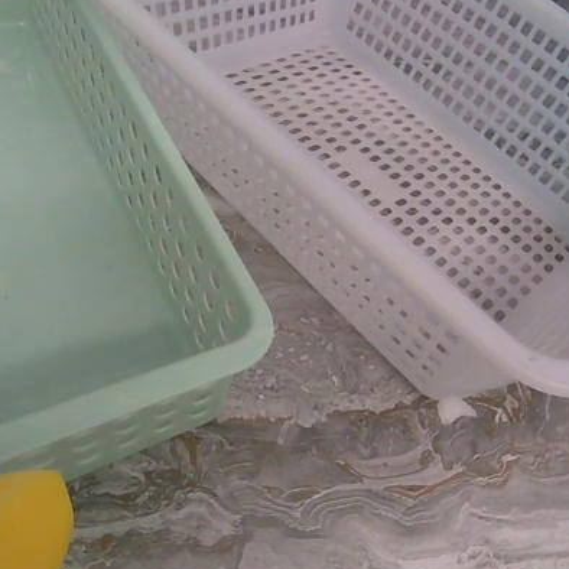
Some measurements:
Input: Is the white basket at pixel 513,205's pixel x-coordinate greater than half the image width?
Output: Yes.
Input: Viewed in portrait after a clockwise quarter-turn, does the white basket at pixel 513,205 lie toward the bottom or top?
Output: Bottom.
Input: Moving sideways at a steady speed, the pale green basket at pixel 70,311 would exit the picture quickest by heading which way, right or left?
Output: Left.
